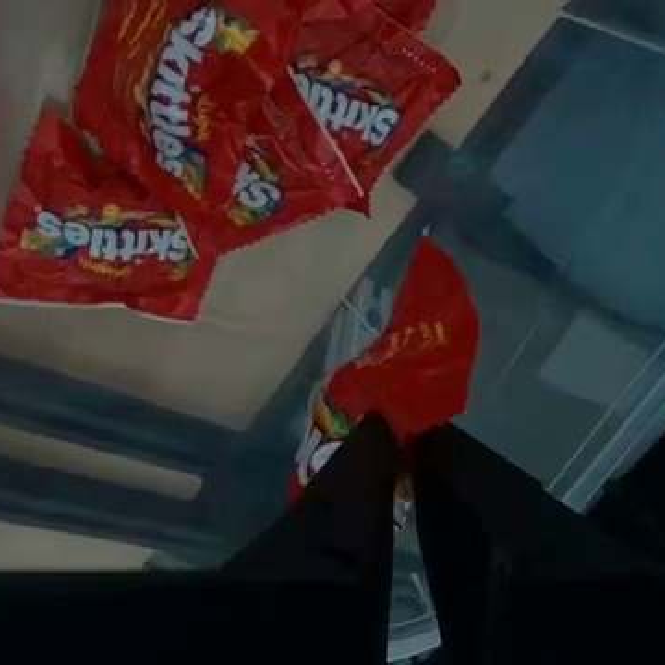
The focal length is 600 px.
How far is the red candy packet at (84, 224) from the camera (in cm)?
21.6
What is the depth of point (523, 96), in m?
0.26
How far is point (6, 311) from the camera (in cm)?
23.9
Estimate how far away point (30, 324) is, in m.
0.25
